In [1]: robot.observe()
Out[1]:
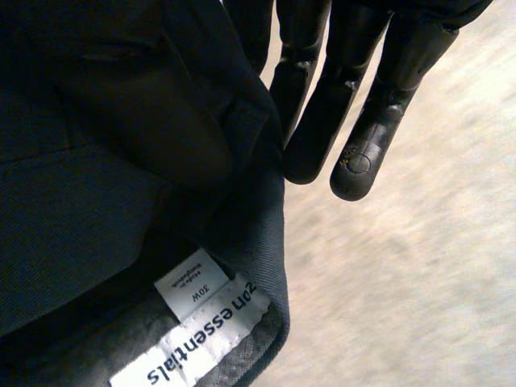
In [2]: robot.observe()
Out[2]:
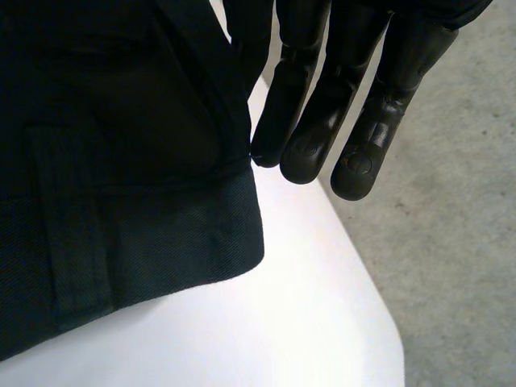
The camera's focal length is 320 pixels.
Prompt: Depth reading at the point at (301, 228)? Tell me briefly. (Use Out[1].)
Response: 27.7 inches, roughly.

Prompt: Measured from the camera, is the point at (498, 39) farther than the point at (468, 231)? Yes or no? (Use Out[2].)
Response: No.

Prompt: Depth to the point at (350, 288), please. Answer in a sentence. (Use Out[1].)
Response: The camera is 26.1 inches from the point at (350, 288).

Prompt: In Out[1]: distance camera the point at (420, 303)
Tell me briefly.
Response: 25.0 inches, roughly.

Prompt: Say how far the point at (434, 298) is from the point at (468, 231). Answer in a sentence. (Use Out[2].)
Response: That's roughly 5.4 inches.

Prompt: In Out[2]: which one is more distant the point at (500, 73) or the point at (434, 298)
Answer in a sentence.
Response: I think the point at (434, 298).

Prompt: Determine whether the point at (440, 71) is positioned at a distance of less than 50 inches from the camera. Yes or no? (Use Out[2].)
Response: Yes.

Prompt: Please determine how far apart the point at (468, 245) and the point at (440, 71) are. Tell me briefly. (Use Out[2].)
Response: Roughly 11.2 inches.

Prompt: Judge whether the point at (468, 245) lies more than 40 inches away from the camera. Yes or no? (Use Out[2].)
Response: No.

